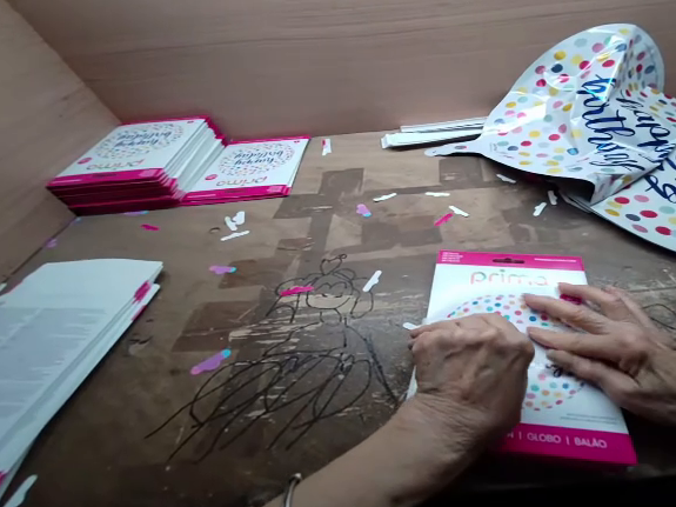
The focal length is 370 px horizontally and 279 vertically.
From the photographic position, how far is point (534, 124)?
18.68 inches

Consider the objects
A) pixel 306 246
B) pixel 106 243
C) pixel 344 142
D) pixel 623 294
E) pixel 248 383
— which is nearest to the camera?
pixel 623 294

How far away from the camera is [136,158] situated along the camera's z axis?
21.80 inches

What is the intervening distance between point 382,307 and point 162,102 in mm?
553

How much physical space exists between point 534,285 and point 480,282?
0.05m

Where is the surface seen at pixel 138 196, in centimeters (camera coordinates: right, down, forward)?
(-24.4, -10.0, 54.0)

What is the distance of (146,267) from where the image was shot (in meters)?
0.46

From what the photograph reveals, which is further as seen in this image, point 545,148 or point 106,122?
point 106,122

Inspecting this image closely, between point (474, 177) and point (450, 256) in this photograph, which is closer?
point (450, 256)

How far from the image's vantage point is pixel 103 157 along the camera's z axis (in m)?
0.57

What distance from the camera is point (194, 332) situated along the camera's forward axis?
0.40 meters

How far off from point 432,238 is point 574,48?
43.4cm

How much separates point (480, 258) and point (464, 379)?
167 millimetres

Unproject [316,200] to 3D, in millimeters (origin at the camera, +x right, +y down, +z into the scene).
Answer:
(-27, -94, 505)

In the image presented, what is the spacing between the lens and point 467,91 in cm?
52.6

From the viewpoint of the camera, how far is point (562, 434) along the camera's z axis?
0.23 metres

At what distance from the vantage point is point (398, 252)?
40.0 cm

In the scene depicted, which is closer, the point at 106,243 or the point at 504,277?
the point at 504,277

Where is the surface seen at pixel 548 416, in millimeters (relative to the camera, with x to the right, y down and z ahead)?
(136, 142, 239)

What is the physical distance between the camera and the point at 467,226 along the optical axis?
1.308ft

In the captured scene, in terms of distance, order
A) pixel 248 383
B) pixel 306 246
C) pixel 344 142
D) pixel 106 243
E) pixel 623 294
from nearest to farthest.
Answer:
pixel 623 294, pixel 248 383, pixel 306 246, pixel 106 243, pixel 344 142

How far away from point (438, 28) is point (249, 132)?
0.37 metres

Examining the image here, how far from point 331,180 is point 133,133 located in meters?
0.31
